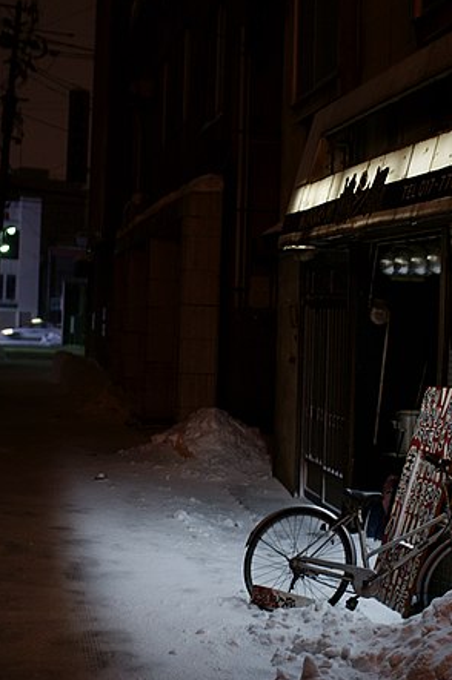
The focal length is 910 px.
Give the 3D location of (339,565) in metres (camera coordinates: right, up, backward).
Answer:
(0.84, -1.67, -6.79)

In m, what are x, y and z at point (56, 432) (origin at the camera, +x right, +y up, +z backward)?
(-3.33, -1.81, -18.01)

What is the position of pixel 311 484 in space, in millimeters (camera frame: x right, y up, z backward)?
(1092, -1845, -11685)

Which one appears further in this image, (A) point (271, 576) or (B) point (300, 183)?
(B) point (300, 183)

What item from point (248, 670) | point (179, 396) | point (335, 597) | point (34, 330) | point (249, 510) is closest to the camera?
point (248, 670)

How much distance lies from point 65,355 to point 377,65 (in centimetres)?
2203

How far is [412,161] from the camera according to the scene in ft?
26.2

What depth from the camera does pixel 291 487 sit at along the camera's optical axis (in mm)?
12115

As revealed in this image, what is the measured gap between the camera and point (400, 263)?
1006 centimetres

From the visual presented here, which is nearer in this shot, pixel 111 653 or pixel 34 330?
pixel 111 653

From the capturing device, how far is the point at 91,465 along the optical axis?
14072mm

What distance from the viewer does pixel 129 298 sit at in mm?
22043

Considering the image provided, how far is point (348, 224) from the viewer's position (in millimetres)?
8724

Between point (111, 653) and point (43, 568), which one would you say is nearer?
point (111, 653)

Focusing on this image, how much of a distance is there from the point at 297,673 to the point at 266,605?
1.23m

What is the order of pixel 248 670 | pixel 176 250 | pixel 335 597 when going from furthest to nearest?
pixel 176 250 → pixel 335 597 → pixel 248 670

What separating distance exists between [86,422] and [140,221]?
4672 mm

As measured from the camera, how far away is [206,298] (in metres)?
15.9

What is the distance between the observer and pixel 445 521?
6525 mm

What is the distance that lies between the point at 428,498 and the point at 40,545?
158 inches

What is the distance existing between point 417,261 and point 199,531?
3.79 m

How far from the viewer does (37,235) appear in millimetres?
76231

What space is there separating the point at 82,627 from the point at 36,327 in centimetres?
7220
